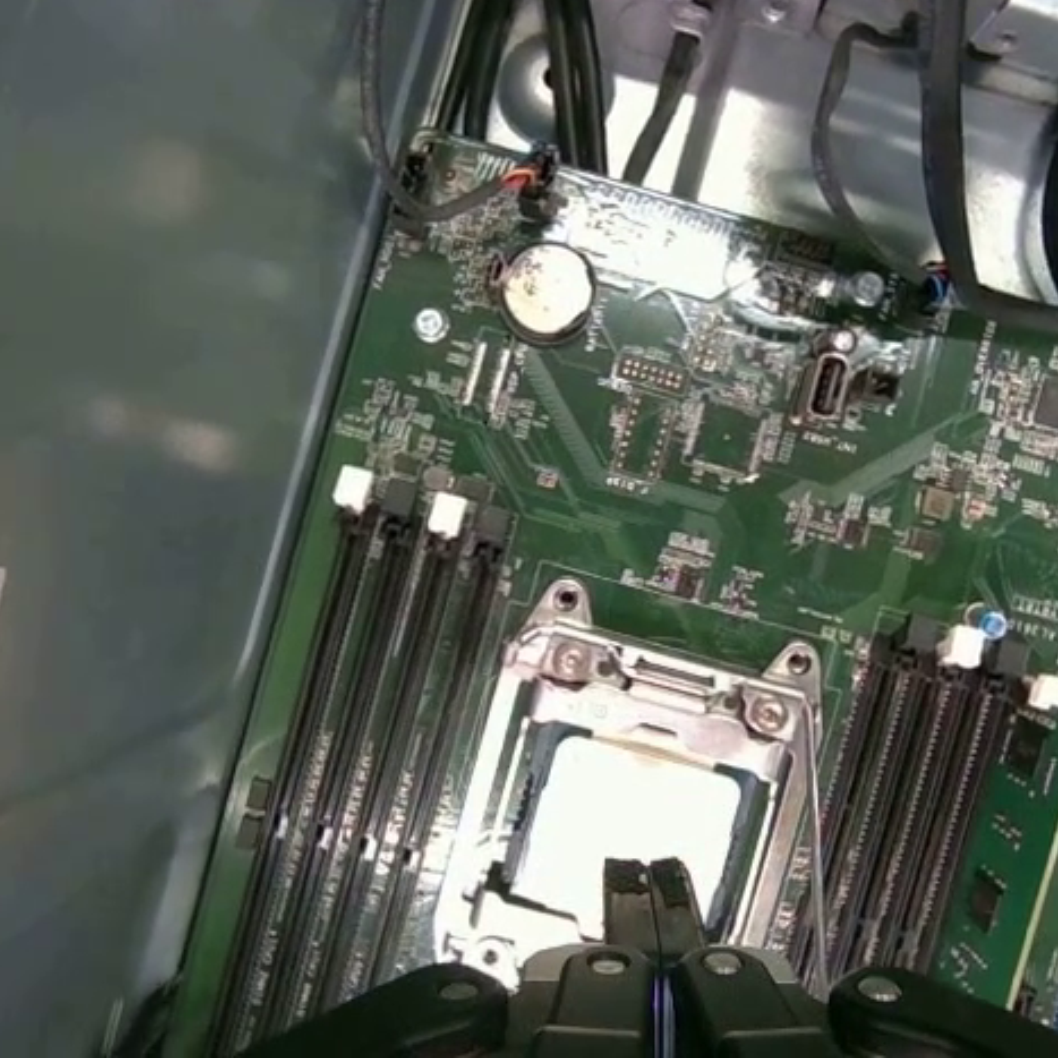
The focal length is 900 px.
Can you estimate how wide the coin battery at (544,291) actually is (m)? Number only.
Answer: 0.021
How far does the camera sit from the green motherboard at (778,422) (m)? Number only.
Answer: 0.207
